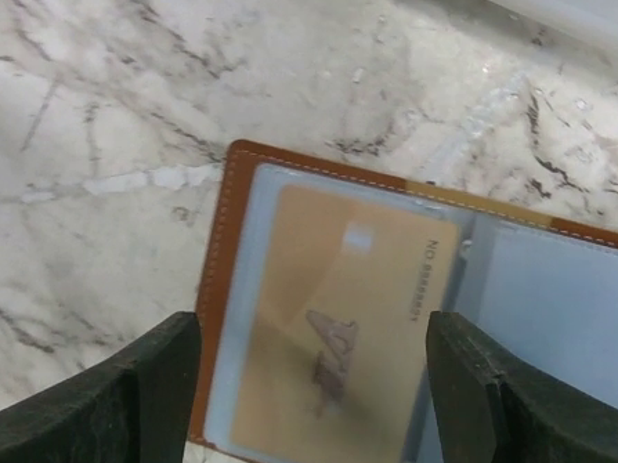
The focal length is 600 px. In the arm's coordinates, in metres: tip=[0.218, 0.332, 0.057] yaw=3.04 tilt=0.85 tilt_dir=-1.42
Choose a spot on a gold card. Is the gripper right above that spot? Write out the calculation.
Gold card: at (339, 315)
Spot straight below the gripper: (346, 305)
Error right in the image ≈ -0.002 m
Error up in the image ≈ -0.003 m
Image right, in the arm's axes = (cos(yaw), sin(yaw)) = (cos(3.04), sin(3.04)) = (-0.995, 0.101)
Image up, in the arm's axes = (-sin(yaw), cos(yaw)) = (-0.101, -0.995)
Move = error right × image right + error up × image up = -0.002 × (-0.995, 0.101) + (-0.003) × (-0.101, -0.995) = (0.002, 0.003) m
Goal = tip + move = (0.218, 0.332) + (0.002, 0.003) = (0.220, 0.335) m
Distance to move = √(0.002² + 0.003²) = 0.004 m
Lined up (within 0.02 m)? 0.004 < 0.02, so yes
